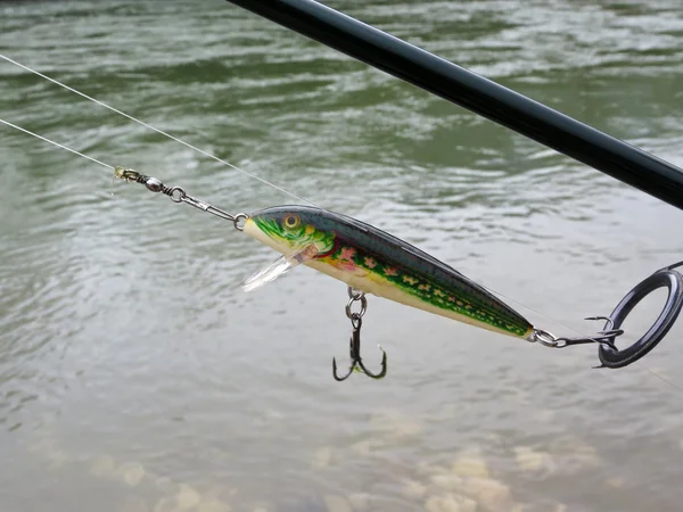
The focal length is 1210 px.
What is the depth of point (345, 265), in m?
0.263
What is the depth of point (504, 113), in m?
0.224
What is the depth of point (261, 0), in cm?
22.5
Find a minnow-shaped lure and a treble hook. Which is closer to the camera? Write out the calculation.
Minnow-shaped lure: pixel (373, 272), depth ≈ 26.3 cm
Treble hook: pixel (358, 341), depth ≈ 29.1 cm
Comparison: 26.3 < 29.1
Closer to the camera: minnow-shaped lure
